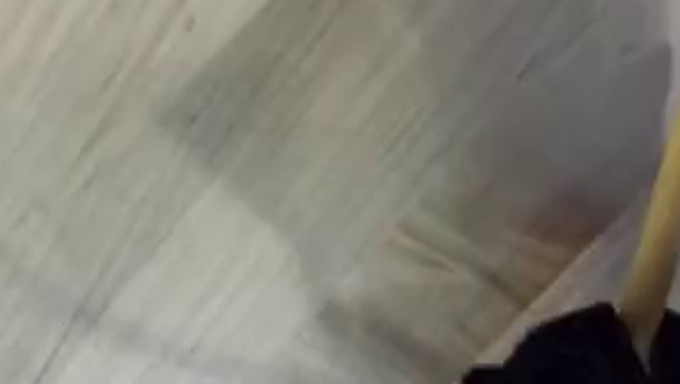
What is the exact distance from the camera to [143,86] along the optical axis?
8.51 inches

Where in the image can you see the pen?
(667,214)

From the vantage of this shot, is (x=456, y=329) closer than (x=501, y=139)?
No

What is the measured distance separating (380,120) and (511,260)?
54 millimetres

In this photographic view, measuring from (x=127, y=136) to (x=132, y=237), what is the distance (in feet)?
0.09

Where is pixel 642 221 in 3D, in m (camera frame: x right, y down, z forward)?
(0.084, 0.008, 0.224)

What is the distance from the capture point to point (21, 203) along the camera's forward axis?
0.749 ft

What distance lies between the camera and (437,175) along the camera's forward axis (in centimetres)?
22.1

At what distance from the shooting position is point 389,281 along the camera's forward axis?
23.3cm

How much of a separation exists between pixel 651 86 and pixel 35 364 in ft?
0.61

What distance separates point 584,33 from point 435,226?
0.06 metres

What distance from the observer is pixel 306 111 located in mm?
217

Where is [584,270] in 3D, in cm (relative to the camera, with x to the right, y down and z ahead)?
(6.9, 2.2, 22.9)

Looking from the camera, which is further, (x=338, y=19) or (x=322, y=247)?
(x=322, y=247)

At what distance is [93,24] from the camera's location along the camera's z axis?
0.21 metres

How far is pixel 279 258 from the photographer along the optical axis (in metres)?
0.23

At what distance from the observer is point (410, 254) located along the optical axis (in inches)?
9.03
